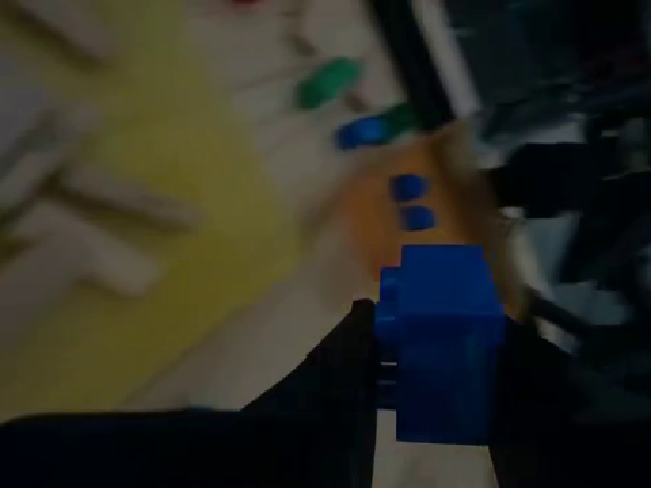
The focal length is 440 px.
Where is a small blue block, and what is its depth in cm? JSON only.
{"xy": [407, 183], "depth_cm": 46.9}
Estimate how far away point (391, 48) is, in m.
0.529
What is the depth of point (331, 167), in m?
0.428
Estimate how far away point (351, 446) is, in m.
0.060
